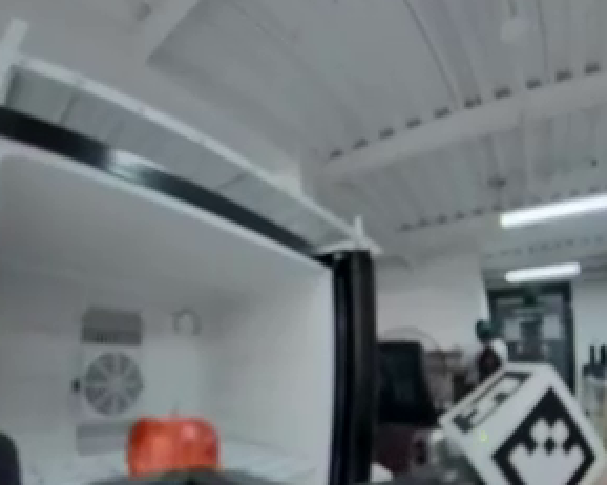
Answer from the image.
### Please report the distance between the lens and the apple near <173, 448>.
about 7.2 inches

### Camera distance of point <450, 326>?
about 189.2 inches

### How much distance separates the camera from point <309, 158>?
about 111.4 inches

### What's the depth of point <1, 477> in this frame?
about 4.4 inches

### What distance is there between point <160, 448> and the apple near <173, 448>?
about 0.4 inches

### What's nearer the camera in this picture, point <255, 456> or point <234, 22>?
point <255, 456>

